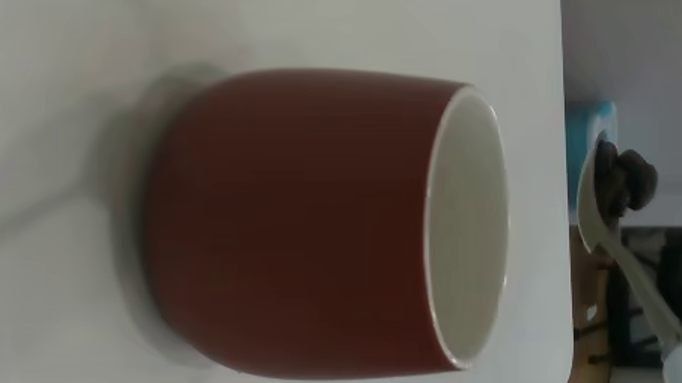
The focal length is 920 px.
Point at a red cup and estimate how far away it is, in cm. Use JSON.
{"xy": [327, 208], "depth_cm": 22.9}
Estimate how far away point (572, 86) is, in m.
1.394
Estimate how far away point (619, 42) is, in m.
1.322
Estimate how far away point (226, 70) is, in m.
0.300
